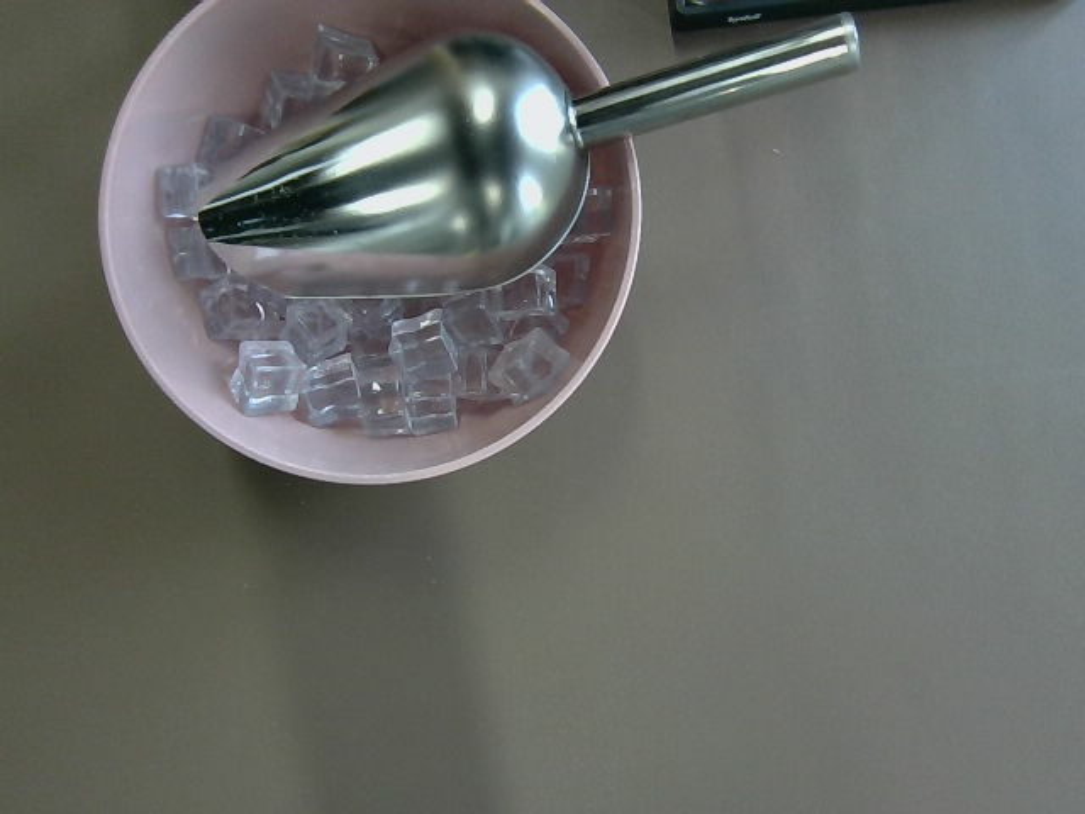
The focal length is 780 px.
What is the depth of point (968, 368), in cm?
37.8
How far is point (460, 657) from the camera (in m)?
0.38
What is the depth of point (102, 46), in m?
0.39
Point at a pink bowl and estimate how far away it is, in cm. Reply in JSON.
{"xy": [209, 68], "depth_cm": 30.4}
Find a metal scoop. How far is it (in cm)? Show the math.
Position in the image: (434, 178)
Endpoints: (472, 34), (579, 210)
Size in pixels = sqrt((579 - 472)^2 + (210 - 34)^2) = 206 px
Real size: about 7.1 cm
Depth = focal length * real size / size in pixels = 780 * 7.1 / 206 = 26.9 cm
